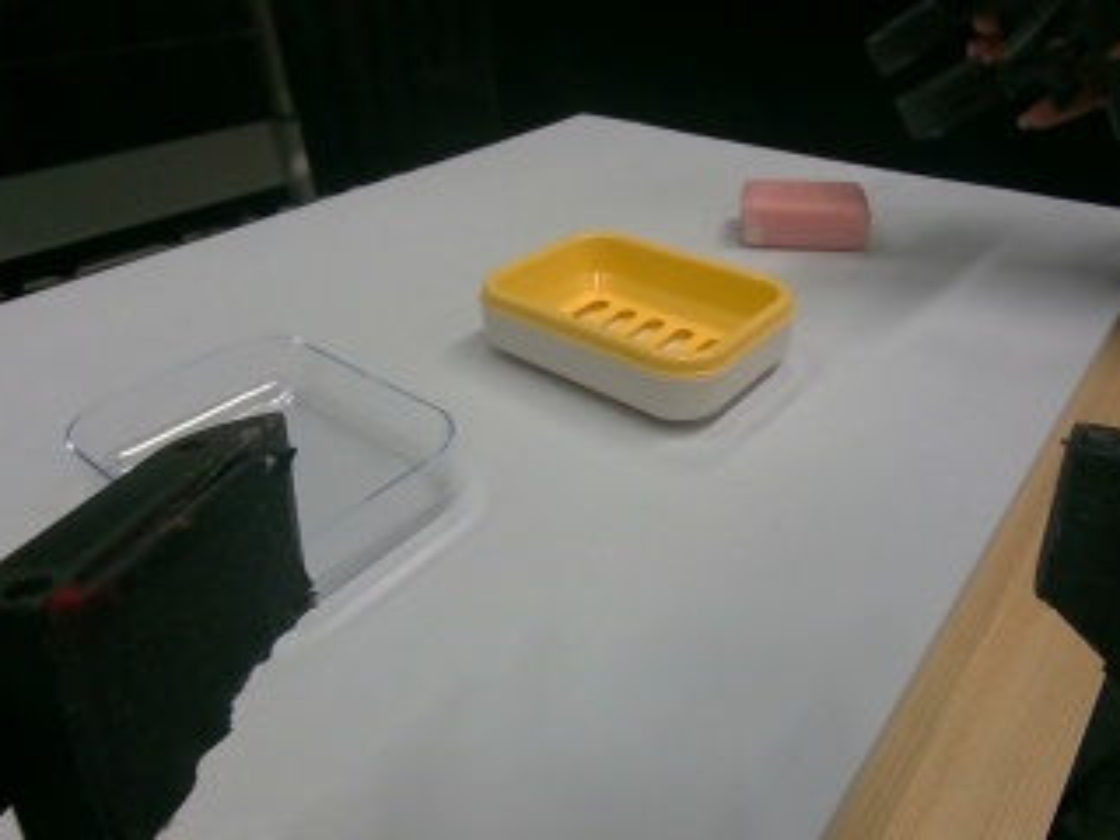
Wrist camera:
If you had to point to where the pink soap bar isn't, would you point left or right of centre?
Left
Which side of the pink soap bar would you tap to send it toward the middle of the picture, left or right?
Right
